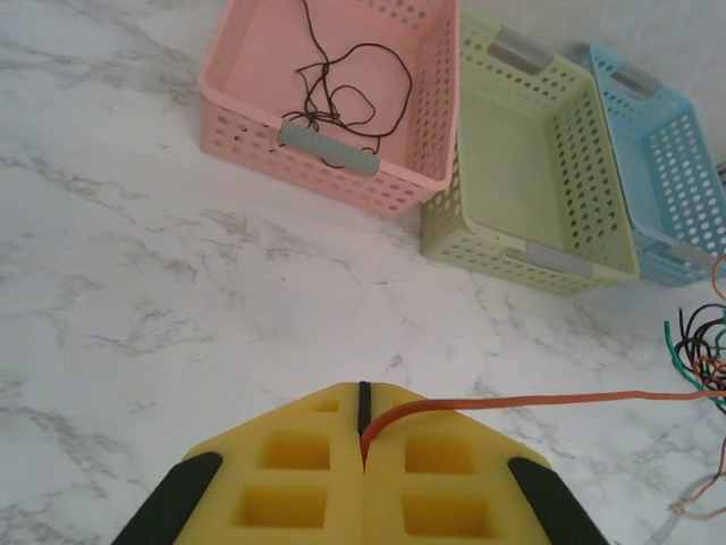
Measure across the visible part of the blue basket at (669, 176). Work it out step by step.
True size ≈ 30.8 cm
Edge pixels: (632, 64), (697, 281)
Apparent size = √((697 − 632)² + (281 − 64)²) = 227 px
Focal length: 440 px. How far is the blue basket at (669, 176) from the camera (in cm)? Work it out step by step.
Distance = focal length × true size ÷ apparent size = 440 × 30.8 ÷ 227 = 59.7 cm
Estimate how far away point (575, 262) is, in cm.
39.4
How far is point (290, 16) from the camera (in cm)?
48.0
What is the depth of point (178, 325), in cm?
31.9
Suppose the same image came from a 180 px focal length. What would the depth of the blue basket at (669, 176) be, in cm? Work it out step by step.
Distance = focal length × true size ÷ apparent size = 180 × 30.8 ÷ 227 = 24.4 cm
